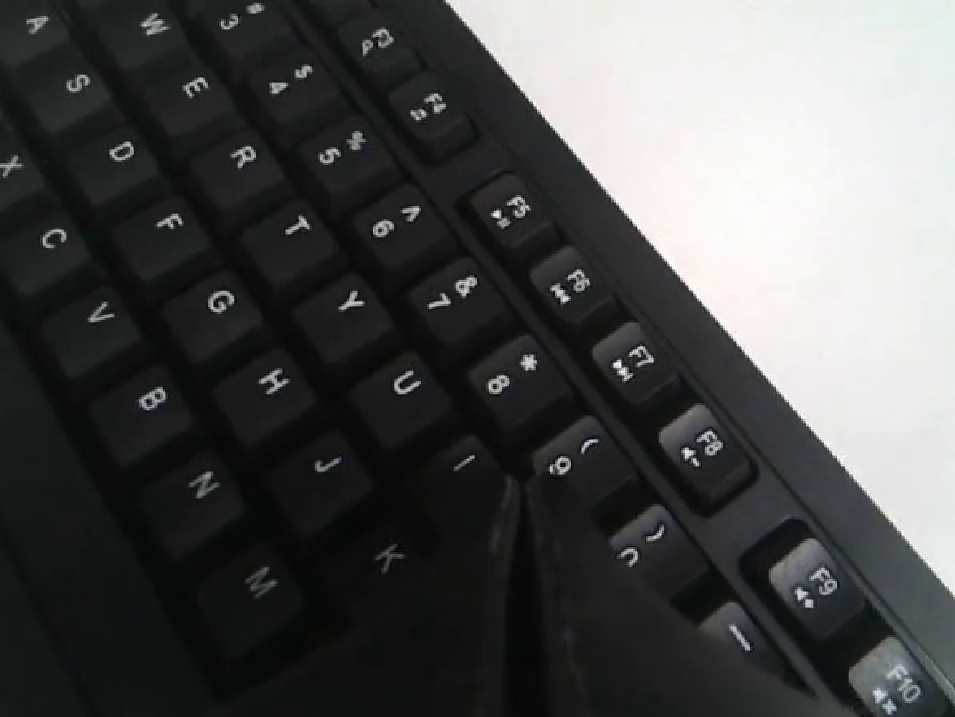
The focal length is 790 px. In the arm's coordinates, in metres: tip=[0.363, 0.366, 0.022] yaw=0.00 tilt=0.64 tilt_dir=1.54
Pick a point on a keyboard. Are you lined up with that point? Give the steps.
Keyboard: pixel (299, 292)
Where the gripper would land if lowered vertically: (516, 572)
Gap right in the image ≈ -0.041 m
Gap up in the image ≈ 0.049 m
Image right, in the arm's axes = (cos(yaw), sin(yaw)) = (cos(0.00), sin(0.00)) = (1.000, 0.000)
Image up, in the arm's axes = (-sin(yaw), cos(yaw)) = (0.000, 1.000)
Move = gap right * image right + gap up * image up = -0.041 * (1.000, 0.000) + 0.049 * (0.000, 1.000) = (-0.041, 0.049) m
Target = tip + move = (0.363, 0.366) + (-0.041, 0.049) = (0.322, 0.415) m
Length of the move = sqrt((-0.041)^2 + 0.049^2) = 0.064 m
Lined up (within 0.02 m)? 0.064 >= 0.02, so no
